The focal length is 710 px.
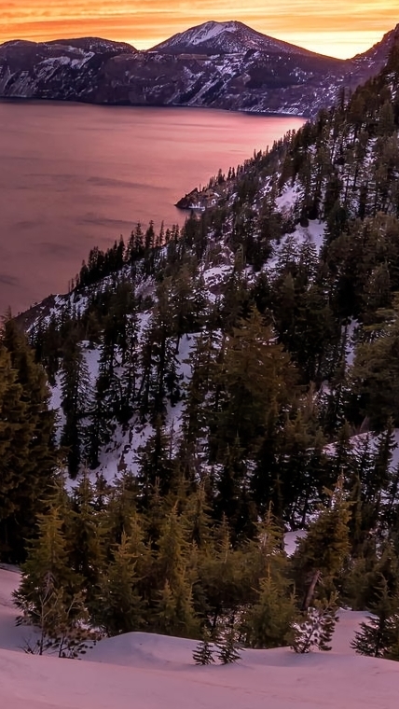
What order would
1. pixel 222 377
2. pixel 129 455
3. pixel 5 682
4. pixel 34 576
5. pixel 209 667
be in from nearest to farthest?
pixel 5 682 → pixel 209 667 → pixel 34 576 → pixel 222 377 → pixel 129 455

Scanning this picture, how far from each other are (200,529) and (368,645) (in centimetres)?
992

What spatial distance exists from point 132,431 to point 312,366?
2024 cm

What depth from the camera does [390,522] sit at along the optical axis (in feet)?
137

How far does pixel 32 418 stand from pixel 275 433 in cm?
1881

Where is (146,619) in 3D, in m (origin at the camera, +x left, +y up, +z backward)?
(1.59, -7.81, -21.69)

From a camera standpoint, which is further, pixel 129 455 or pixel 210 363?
pixel 129 455

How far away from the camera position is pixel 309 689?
15.6 meters

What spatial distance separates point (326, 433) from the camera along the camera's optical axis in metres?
59.4

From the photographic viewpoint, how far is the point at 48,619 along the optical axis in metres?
19.6

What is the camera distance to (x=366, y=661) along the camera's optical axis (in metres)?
17.1

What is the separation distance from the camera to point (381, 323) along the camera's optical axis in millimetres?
65664

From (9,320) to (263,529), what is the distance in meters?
20.6

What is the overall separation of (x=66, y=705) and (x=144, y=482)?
3078cm

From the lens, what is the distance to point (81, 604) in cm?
2036

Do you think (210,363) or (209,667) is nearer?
(209,667)

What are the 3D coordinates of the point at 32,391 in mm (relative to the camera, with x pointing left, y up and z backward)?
(8806, -1946, -37136)

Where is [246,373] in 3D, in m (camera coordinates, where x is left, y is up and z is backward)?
(-3.14, -1.27, -49.03)

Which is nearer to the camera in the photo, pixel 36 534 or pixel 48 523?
pixel 48 523

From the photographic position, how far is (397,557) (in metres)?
31.2

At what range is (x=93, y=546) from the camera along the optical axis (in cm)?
2248

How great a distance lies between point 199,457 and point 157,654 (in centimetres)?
3856

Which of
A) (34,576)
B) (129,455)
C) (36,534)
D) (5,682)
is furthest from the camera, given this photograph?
(129,455)
